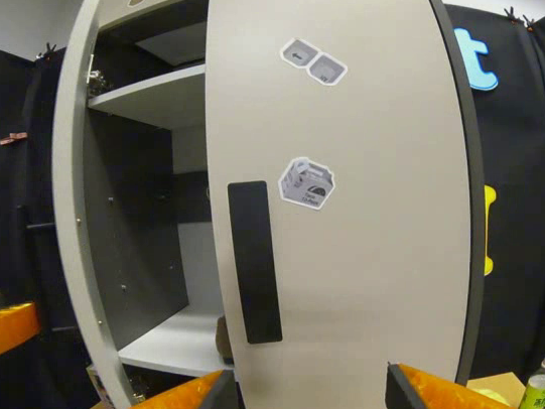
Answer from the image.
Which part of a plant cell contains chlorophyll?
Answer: The chloroplasts
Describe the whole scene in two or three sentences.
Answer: A light-coloured cabinet stands in front of dark curtains, and its mostly empty shelves can be seen on the left. Stickers decorate the door, and blue and yellow shapes hang on the curtain to the right. Orange gripper parts poke in along the bottom and left edges.
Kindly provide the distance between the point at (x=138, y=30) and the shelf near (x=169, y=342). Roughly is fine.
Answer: About 592 millimetres.
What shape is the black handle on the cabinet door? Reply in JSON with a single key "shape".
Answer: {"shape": "rectangle"}
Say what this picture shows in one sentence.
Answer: It shows a pale cabinet with its sliding door partly open, seen from a camera with orange gripper fingers at the edge of the view.
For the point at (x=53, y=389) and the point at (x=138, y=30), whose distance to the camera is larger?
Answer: the point at (x=53, y=389)
